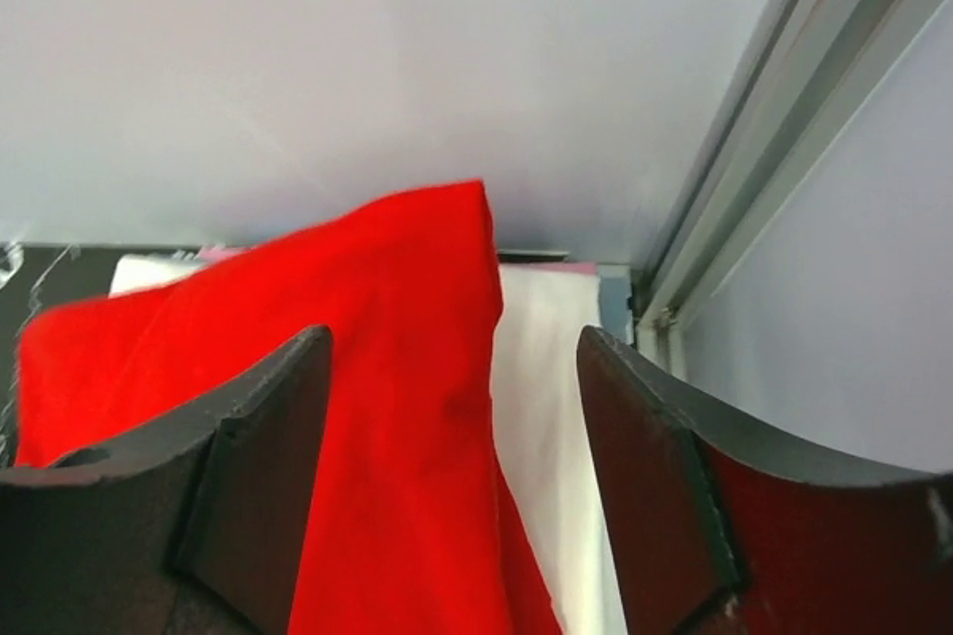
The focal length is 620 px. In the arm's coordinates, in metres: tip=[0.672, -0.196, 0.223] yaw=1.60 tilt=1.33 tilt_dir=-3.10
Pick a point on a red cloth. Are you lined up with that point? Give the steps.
Red cloth: pixel (416, 548)
Going straight down, the gripper lands at: (469, 407)
Error right in the picture ≈ -0.020 m
Error up in the picture ≈ -0.042 m
Picture right, in the arm's axes = (cos(yaw), sin(yaw)) = (cos(1.60), sin(1.60)) = (-0.029, 1.000)
Picture up, in the arm's axes = (-sin(yaw), cos(yaw)) = (-1.000, -0.029)
Move = error right * picture right + error up * picture up = -0.020 * (-0.029, 1.000) + (-0.042) * (-1.000, -0.029) = (0.043, -0.019) m
Goal = tip + move = (0.672, -0.196) + (0.043, -0.019) = (0.715, -0.215) m
Distance to move = sqrt(0.043^2 + (-0.019)^2) = 0.047 m
Lined up (within 0.02 m)? 0.047 >= 0.02, so no
